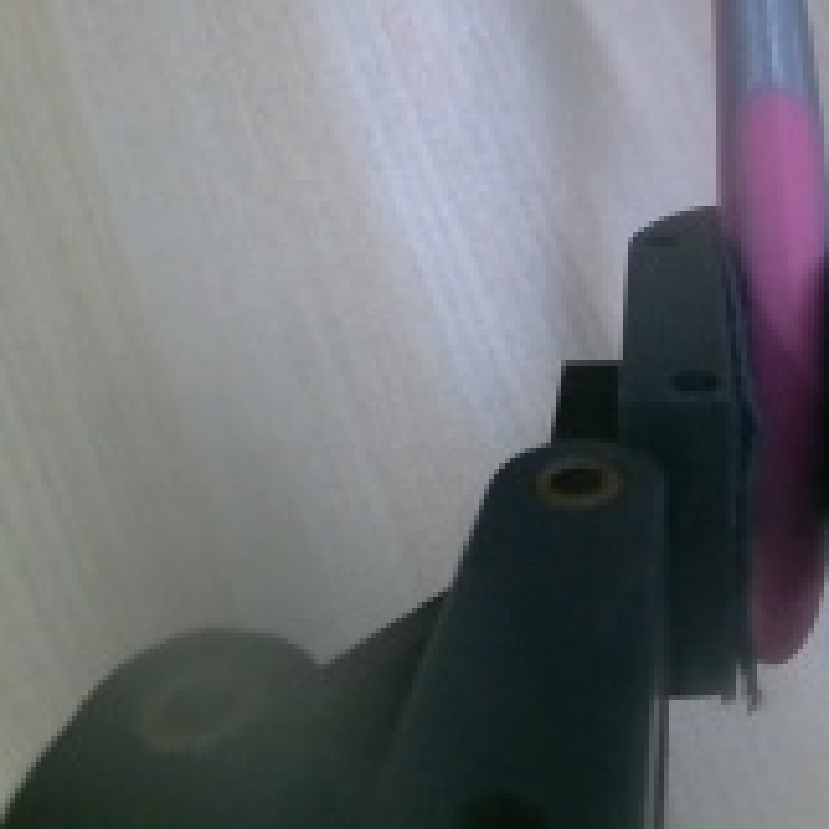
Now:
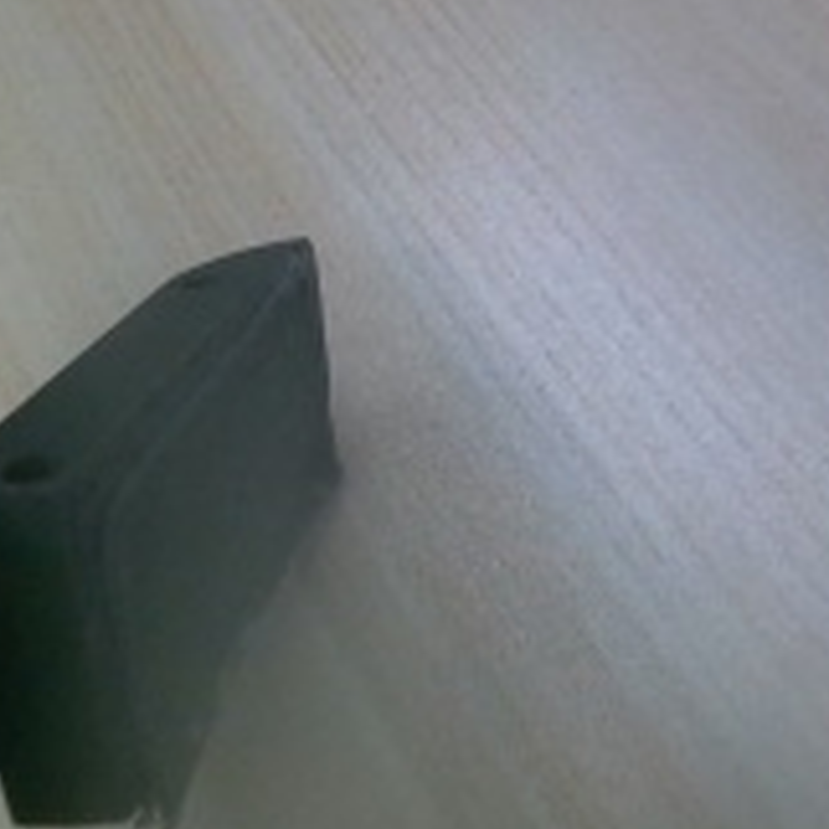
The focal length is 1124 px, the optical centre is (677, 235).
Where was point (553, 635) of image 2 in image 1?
[459, 528]
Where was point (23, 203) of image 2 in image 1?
[131, 92]
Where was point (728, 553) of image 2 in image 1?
hidden
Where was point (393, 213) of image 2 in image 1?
[415, 186]
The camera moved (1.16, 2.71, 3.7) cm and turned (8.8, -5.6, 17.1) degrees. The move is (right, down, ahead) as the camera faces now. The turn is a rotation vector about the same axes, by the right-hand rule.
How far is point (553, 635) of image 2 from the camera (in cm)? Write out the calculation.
Match in image 1: (459, 528)
Lens distortion: small
Corrected for the turn = (459, 528) rotated by (-8.8, 5.6, -17.1) degrees = (687, 753)
Parallax in x = 687 − 553 = 134 px
Pixels from centre = 687 − 677 = 10 px
Depth = (focal length × move right − pixels from centre × move ahead) ÷ parallax = (1124 × 1.16 − 10 × 3.7) ÷ 134 = (1303.84 − 37) ÷ 134 = 1266.84 ÷ 134 = 9.5 cm
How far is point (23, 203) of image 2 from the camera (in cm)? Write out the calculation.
Match in image 1: (131, 92)
Lens distortion: small
Corrected for the turn = (131, 92) rotated by (-8.8, 5.6, -17.1) degrees = (266, 410)
Parallax in x = 266 − 23 = 243 px
Pixels from centre = 266 − 677 = -411 px
Depth = (focal length × move right − pixels from centre × move ahead) ÷ parallax = (1124 × 1.16 − (-411) × 3.7) ÷ 243 = (1303.84 − (-1520.7)) ÷ 243 = 2824.54 ÷ 243 = 11.6 cm
